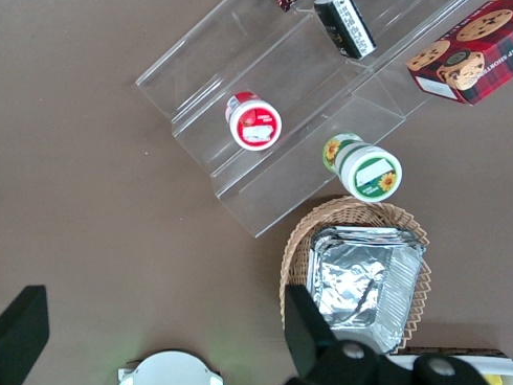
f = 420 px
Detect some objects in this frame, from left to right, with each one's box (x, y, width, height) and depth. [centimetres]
white cup with red label: [225, 92, 57, 59]; 39.6 cm
wicker basket: [280, 197, 151, 155]; 64.8 cm
silver foil package: [307, 227, 118, 126]; 66.0 cm
white cup with sunflower: [322, 134, 80, 68]; 37.6 cm

